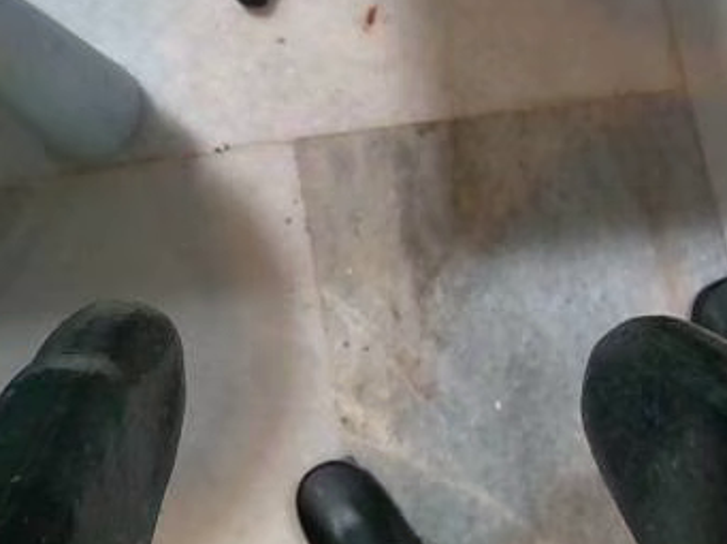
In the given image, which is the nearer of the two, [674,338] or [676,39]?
[674,338]

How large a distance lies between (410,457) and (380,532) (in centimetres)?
6.5

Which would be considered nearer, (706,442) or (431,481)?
(706,442)

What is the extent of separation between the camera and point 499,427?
652 mm

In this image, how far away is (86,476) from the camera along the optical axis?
64 mm

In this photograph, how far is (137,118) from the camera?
0.684 m

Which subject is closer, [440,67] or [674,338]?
[674,338]

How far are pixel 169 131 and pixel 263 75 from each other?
0.289 ft

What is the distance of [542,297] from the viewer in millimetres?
665

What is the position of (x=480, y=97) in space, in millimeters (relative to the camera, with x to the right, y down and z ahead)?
(92, -139, 686)

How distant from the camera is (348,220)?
0.678 m

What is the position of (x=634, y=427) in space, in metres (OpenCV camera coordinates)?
(0.029, 0.017, 0.092)

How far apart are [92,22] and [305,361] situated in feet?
1.087

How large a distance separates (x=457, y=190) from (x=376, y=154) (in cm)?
7.0

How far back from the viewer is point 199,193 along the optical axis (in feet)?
2.242

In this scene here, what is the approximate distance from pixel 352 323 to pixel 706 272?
0.892ft

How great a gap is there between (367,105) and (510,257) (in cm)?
16.5

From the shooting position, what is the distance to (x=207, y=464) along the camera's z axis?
65.7 cm

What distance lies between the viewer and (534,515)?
0.643 m

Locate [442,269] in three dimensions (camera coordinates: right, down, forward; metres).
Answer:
(0.060, -0.002, 0.670)

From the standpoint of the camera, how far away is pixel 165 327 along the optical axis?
0.098 m
